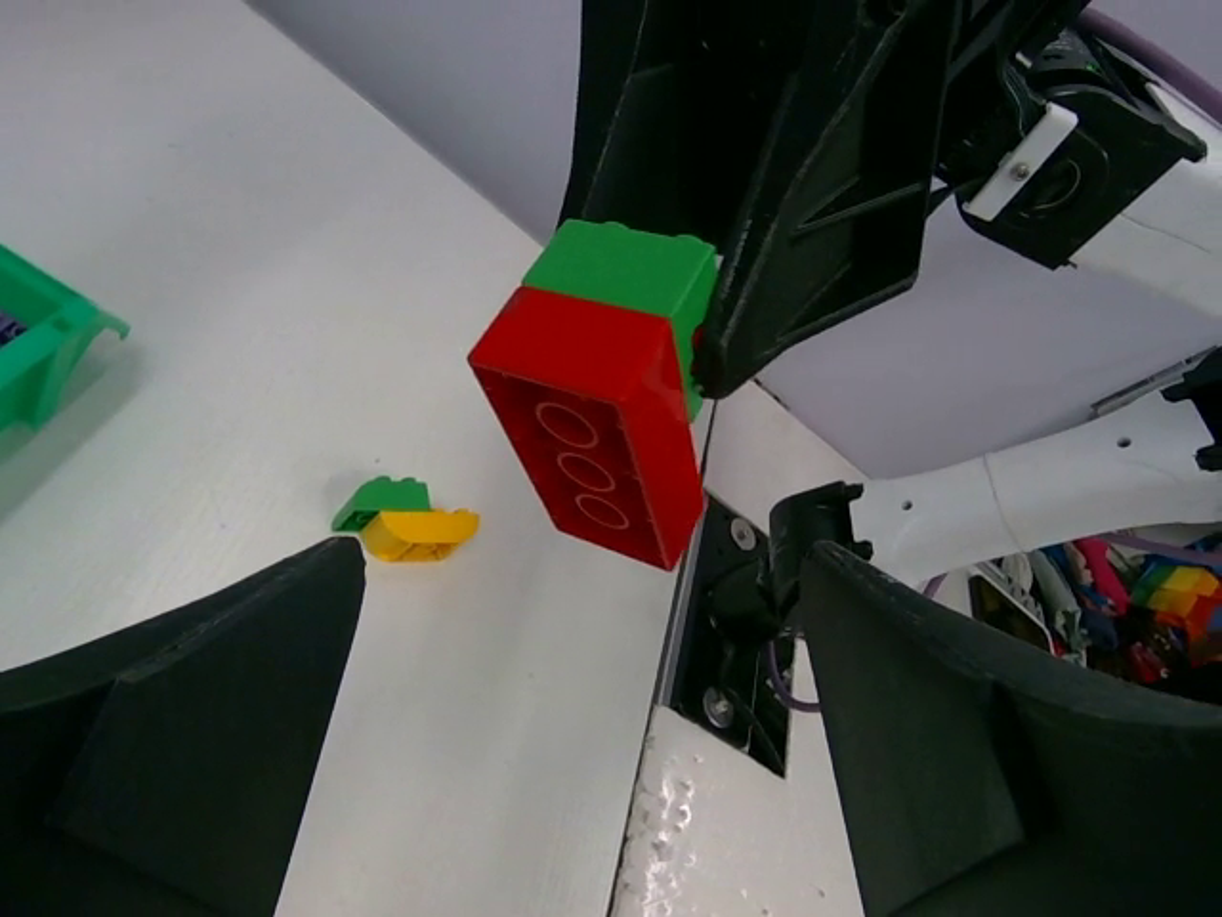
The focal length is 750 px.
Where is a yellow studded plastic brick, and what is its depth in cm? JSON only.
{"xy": [396, 535], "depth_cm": 41.2}
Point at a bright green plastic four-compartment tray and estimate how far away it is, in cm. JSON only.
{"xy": [62, 319], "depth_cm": 30.7}
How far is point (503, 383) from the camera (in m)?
0.131
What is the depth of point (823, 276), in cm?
16.7
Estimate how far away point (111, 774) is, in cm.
7.5
